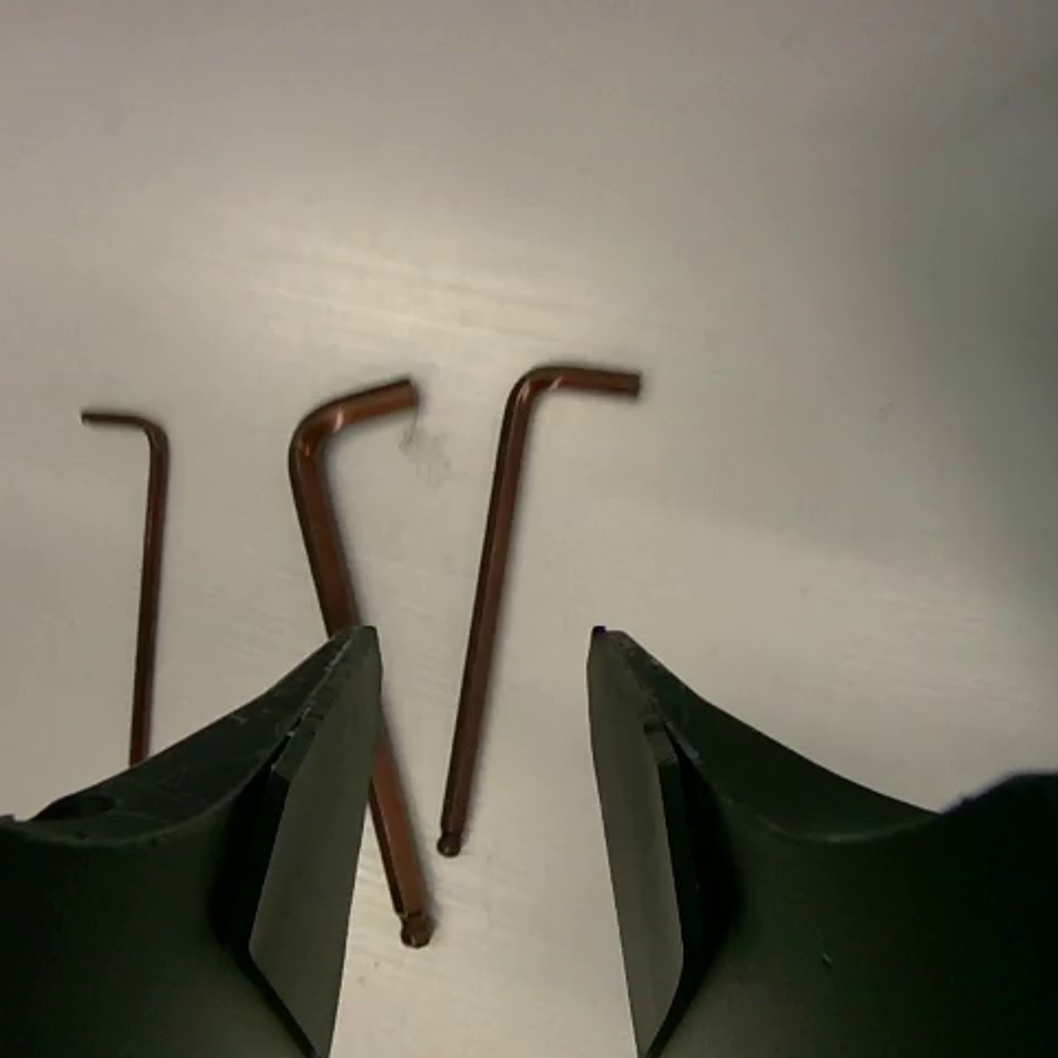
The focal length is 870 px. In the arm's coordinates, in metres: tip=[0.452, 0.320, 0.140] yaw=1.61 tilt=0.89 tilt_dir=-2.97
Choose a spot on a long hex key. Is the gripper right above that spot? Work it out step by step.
Long hex key: at (554, 375)
Spot straight below the gripper: (552, 600)
Error right in the picture: about 0.002 m
Error up in the picture: about 0.070 m
Picture right, in the arm's axes = (cos(yaw), sin(yaw)) = (cos(1.61), sin(1.61)) = (-0.039, 0.999)
Picture up, in the arm's axes = (-sin(yaw), cos(yaw)) = (-0.999, -0.039)
Move = error right * picture right + error up * picture up = 0.002 * (-0.039, 0.999) + 0.070 * (-0.999, -0.039) = (-0.070, -0.001) m
Goal = tip + move = (0.452, 0.320) + (-0.070, -0.001) = (0.382, 0.319) m
Length of the move = sqrt((-0.070)^2 + (-0.001)^2) = 0.070 m
Lined up (within 0.02 m)? 0.070 >= 0.02, so no
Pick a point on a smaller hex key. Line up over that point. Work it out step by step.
Smaller hex key: at (157, 501)
Spot straight below the gripper: (552, 600)
Error right in the picture: about -0.133 m
Error up in the picture: about 0.033 m
Picture right, in the arm's axes = (cos(yaw), sin(yaw)) = (cos(1.61), sin(1.61)) = (-0.039, 0.999)
Picture up, in the arm's axes = (-sin(yaw), cos(yaw)) = (-0.999, -0.039)
Move = error right * picture right + error up * picture up = -0.133 * (-0.039, 0.999) + 0.033 * (-0.999, -0.039) = (-0.028, -0.134) m
Goal = tip + move = (0.452, 0.320) + (-0.028, -0.134) = (0.424, 0.186) m
Length of the move = sqrt((-0.028)^2 + (-0.134)^2) = 0.137 m
Lined up already (within 0.02 m)? 0.137 >= 0.02, so no
